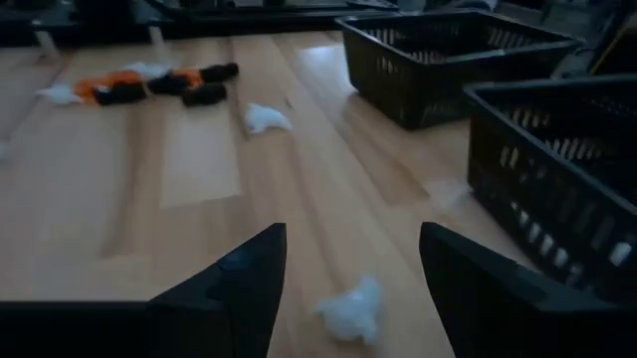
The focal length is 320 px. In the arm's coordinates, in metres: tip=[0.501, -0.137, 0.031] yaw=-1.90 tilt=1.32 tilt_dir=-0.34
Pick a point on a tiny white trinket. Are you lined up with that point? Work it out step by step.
Tiny white trinket: at (350, 310)
Where the gripper would land if it went straight down: (345, 291)
Error right in the picture ≈ 0.002 m
Error up in the picture ≈ -0.008 m
Picture right, in the arm's axes = (cos(yaw), sin(yaw)) = (cos(-1.90), sin(-1.90)) = (-0.323, -0.946)
Picture up, in the arm's axes = (-sin(yaw), cos(yaw)) = (0.946, -0.323)
Move = error right × picture right + error up × picture up = 0.002 × (-0.323, -0.946) + (-0.008) × (0.946, -0.323) = (-0.008, 0.001) m
Goal = tip + move = (0.501, -0.137) + (-0.008, 0.001) = (0.493, -0.136) m
Distance to move = √((-0.008)² + 0.001²) = 0.008 m
Lined up (within 0.02 m)? 0.008 < 0.02, so yes
